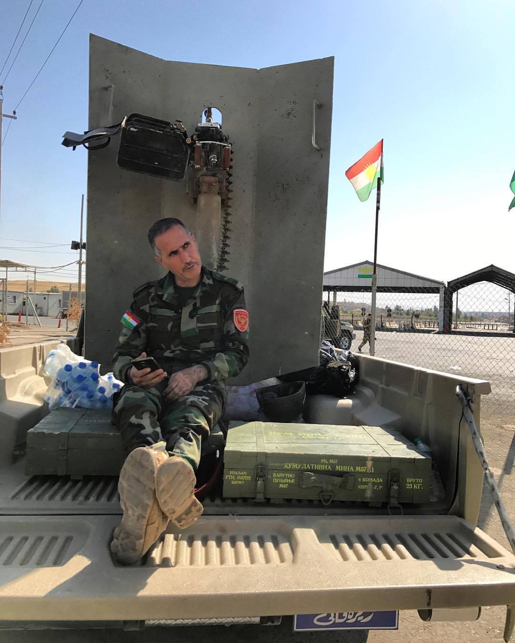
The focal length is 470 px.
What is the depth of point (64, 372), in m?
2.82
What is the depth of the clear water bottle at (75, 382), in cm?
283.0
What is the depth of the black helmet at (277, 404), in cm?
314.5
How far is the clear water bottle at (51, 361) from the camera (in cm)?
291.8
